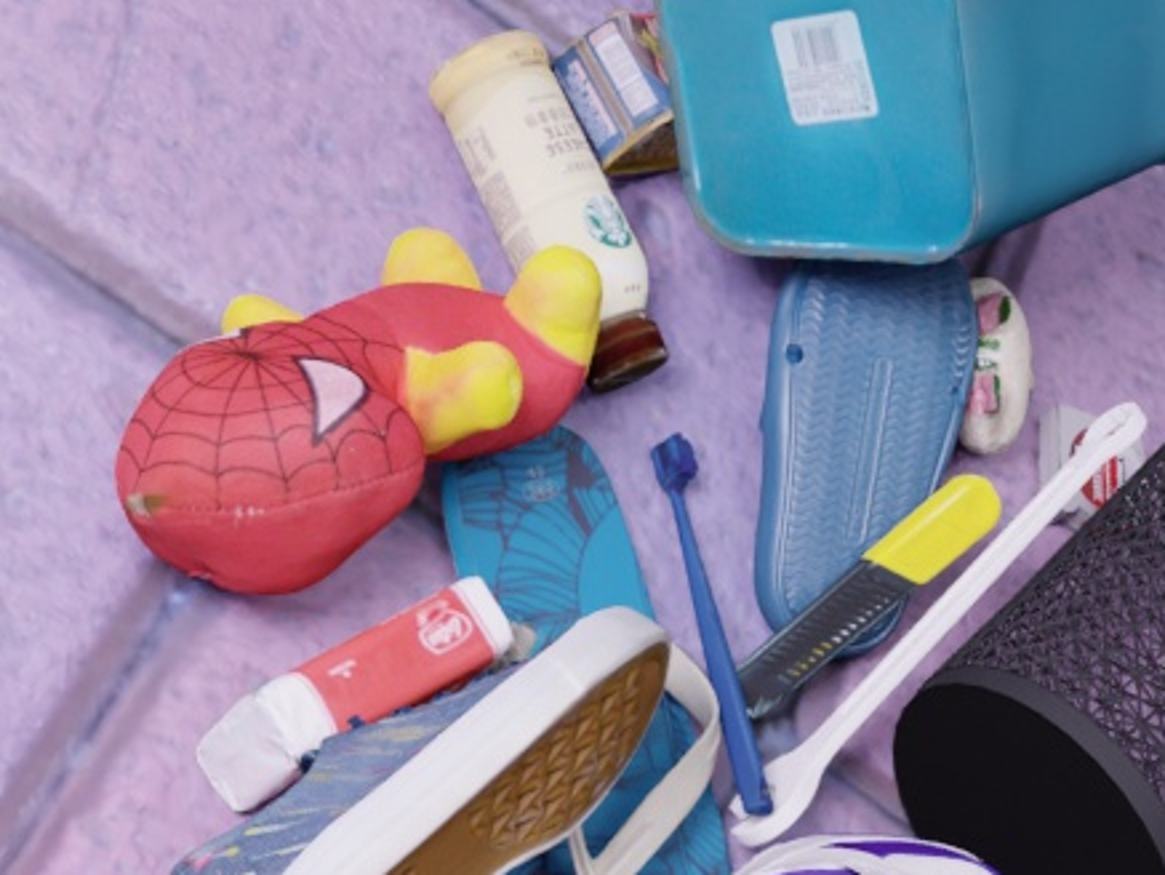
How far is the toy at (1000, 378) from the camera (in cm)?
120.4
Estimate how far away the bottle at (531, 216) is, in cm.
110.1
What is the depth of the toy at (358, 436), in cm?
98.2
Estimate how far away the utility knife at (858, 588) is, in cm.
110.1
